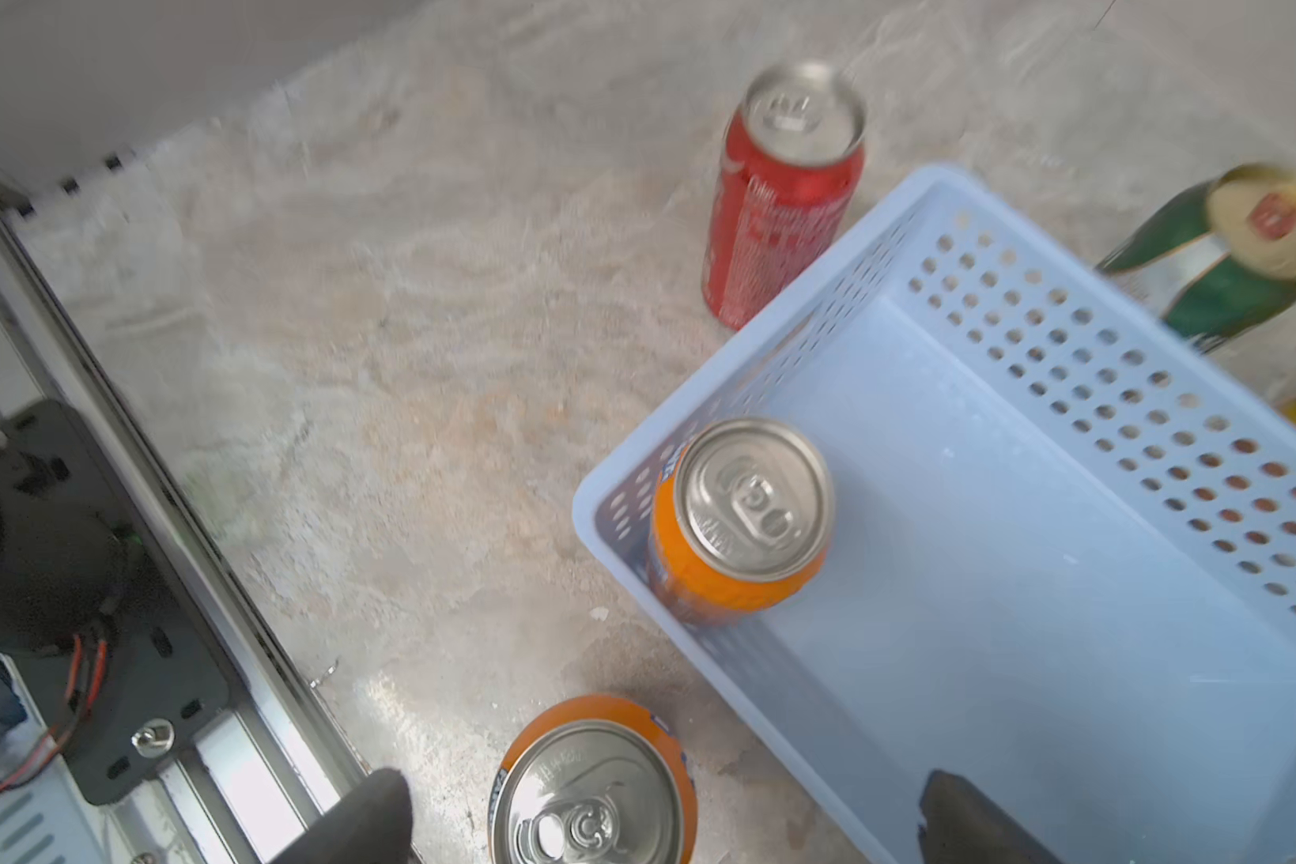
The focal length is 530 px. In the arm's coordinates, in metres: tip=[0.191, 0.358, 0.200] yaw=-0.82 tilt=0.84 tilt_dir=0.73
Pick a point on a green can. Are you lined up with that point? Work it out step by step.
Green can: pixel (1227, 254)
Spot straight below the gripper: (661, 765)
Error right in the picture ≈ 0.234 m
Error up in the picture ≈ 0.181 m
Picture right, in the arm's axes = (cos(yaw), sin(yaw)) = (cos(-0.82), sin(-0.82)) = (0.682, -0.731)
Picture up, in the arm's axes = (-sin(yaw), cos(yaw)) = (0.731, 0.682)
Move = error right × picture right + error up × picture up = 0.234 × (0.682, -0.731) + 0.181 × (0.731, 0.682) = (0.292, -0.048) m
Goal = tip + move = (0.191, 0.358) + (0.292, -0.048) = (0.483, 0.310) m
Distance to move = √(0.292² + (-0.048)²) = 0.296 m
Lined up (within 0.02 m)? 0.296 ≥ 0.02, so no
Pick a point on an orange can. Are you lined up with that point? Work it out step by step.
Orange can: pixel (742, 518)
Spot straight below the gripper: (661, 765)
Error right in the picture ≈ 0.025 m
Error up in the picture ≈ 0.070 m
Picture right, in the arm's axes = (cos(yaw), sin(yaw)) = (cos(-0.82), sin(-0.82)) = (0.682, -0.731)
Picture up, in the arm's axes = (-sin(yaw), cos(yaw)) = (0.731, 0.682)
Move = error right × picture right + error up × picture up = 0.025 × (0.682, -0.731) + 0.070 × (0.731, 0.682) = (0.068, 0.029) m
Goal = tip + move = (0.191, 0.358) + (0.068, 0.029) = (0.259, 0.387) m
Distance to move = √(0.068² + 0.029²) = 0.074 m
Lined up (within 0.02 m)? 0.074 ≥ 0.02, so no
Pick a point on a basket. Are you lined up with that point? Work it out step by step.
Basket: pixel (1122, 613)
Spot straight below the gripper: (661, 765)
Error right in the picture ≈ 0.248 m
Error up in the picture ≈ 0.062 m
Picture right, in the arm's axes = (cos(yaw), sin(yaw)) = (cos(-0.82), sin(-0.82)) = (0.682, -0.731)
Picture up, in the arm's axes = (-sin(yaw), cos(yaw)) = (0.731, 0.682)
Move = error right × picture right + error up × picture up = 0.248 × (0.682, -0.731) + 0.062 × (0.731, 0.682) = (0.214, -0.139) m
Goal = tip + move = (0.191, 0.358) + (0.214, -0.139) = (0.405, 0.219) m
Distance to move = √(0.214² + (-0.139)²) = 0.255 m
Lined up (within 0.02 m)? 0.255 ≥ 0.02, so no
